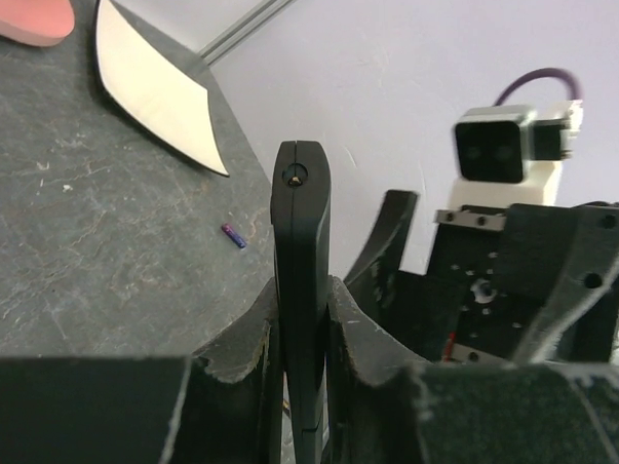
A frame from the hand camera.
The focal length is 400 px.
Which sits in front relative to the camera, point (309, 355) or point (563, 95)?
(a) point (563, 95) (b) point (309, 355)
(b)

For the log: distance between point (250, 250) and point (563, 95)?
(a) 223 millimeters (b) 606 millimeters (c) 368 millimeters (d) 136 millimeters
(b)

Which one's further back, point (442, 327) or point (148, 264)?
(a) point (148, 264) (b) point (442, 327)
(a)

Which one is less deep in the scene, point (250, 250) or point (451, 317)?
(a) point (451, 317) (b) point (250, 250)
(a)

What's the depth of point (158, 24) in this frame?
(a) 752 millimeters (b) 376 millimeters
(a)

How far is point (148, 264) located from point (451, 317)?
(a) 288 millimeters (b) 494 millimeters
(a)

